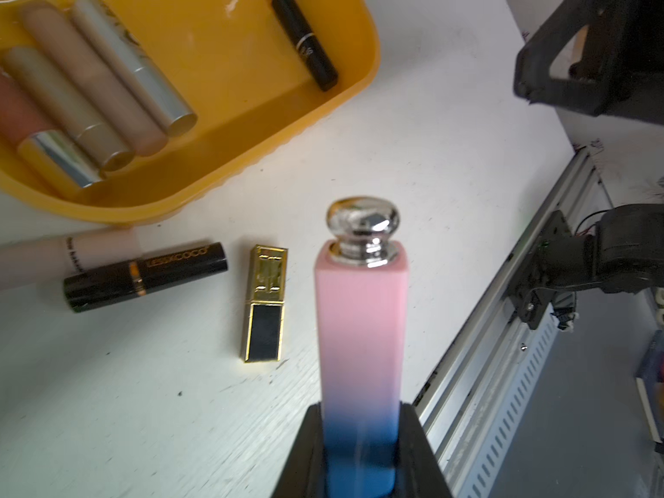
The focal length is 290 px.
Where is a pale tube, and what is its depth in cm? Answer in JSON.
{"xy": [57, 255], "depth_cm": 15.4}
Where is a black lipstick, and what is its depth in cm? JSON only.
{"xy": [146, 277], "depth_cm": 16.9}
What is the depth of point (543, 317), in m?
0.416
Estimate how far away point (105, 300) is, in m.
0.161
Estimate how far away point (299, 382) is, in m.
0.225
